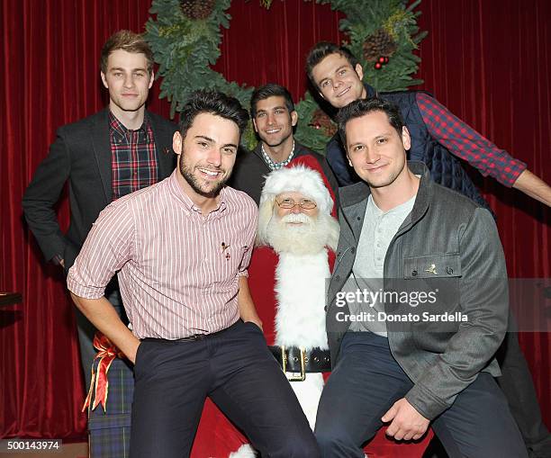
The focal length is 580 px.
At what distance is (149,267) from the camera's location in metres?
2.31

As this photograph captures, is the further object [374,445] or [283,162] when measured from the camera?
[283,162]

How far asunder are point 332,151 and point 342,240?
0.86m

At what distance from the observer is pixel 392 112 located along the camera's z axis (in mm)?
2445

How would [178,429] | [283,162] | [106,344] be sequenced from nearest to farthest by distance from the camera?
1. [178,429]
2. [106,344]
3. [283,162]

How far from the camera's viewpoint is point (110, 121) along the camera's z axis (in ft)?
9.70

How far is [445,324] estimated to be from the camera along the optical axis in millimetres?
2289

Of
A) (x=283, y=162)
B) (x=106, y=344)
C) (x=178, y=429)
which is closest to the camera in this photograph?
(x=178, y=429)

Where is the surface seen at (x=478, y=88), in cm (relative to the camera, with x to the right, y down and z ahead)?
(147, -102, 420)

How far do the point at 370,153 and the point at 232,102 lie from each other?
60 cm

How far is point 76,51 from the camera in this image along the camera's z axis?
3699 millimetres

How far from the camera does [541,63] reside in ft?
13.8

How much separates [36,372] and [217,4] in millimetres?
2625

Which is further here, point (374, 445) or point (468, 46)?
point (468, 46)

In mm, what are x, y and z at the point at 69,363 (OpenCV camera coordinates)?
(-1349, 886, 3811)

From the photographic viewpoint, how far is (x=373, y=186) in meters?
2.44

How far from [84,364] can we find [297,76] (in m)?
2.33

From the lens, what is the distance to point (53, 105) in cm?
370

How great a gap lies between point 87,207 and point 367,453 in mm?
1762

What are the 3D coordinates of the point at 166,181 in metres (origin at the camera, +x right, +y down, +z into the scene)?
(-0.45, -0.20, 2.41)

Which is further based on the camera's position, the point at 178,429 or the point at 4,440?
the point at 4,440

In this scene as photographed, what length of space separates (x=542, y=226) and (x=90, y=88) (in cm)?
331

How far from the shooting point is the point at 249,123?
3.81 metres
